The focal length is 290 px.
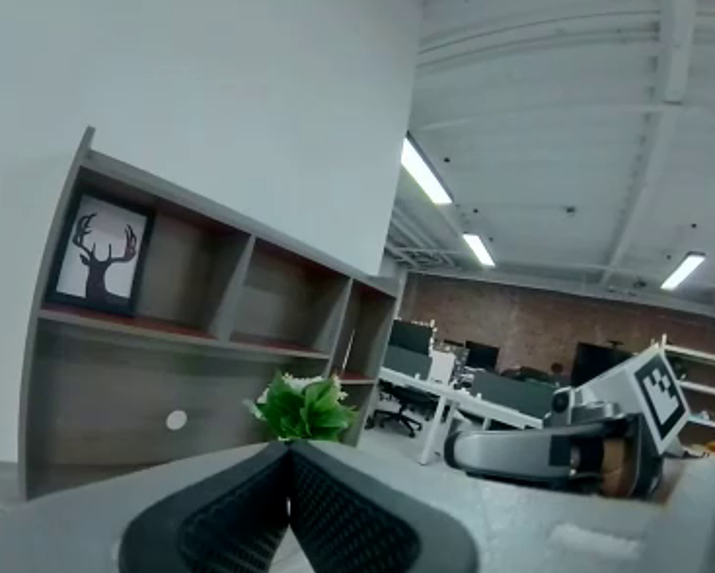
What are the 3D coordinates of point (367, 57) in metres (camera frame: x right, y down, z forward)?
(0.070, -0.865, 0.974)

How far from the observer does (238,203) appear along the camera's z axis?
63.0 centimetres

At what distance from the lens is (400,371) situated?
3052mm

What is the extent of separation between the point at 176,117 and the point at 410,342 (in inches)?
114.23

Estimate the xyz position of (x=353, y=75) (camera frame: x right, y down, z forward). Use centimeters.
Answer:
(1.3, -74.0, 91.9)

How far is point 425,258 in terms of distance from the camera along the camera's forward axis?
17.375 feet

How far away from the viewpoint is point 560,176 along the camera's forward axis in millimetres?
2648

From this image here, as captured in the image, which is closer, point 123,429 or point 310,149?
point 123,429

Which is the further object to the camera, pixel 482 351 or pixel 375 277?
pixel 482 351

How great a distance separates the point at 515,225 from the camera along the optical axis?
3.952 meters

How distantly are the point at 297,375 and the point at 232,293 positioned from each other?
361 mm

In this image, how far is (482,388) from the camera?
2.697 metres

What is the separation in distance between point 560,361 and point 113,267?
5884 mm

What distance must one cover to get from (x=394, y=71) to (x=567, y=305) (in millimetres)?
5201

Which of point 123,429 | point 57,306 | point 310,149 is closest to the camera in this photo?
point 57,306

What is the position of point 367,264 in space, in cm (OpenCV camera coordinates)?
(3.6, -8.1, 106.9)

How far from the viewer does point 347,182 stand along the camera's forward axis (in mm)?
938

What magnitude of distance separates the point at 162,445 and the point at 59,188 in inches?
22.73

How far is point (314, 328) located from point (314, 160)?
479 millimetres

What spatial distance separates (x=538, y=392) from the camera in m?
2.458

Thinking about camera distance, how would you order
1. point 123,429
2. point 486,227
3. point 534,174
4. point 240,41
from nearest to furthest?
1. point 123,429
2. point 240,41
3. point 534,174
4. point 486,227

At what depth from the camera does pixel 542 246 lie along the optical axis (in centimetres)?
430.2
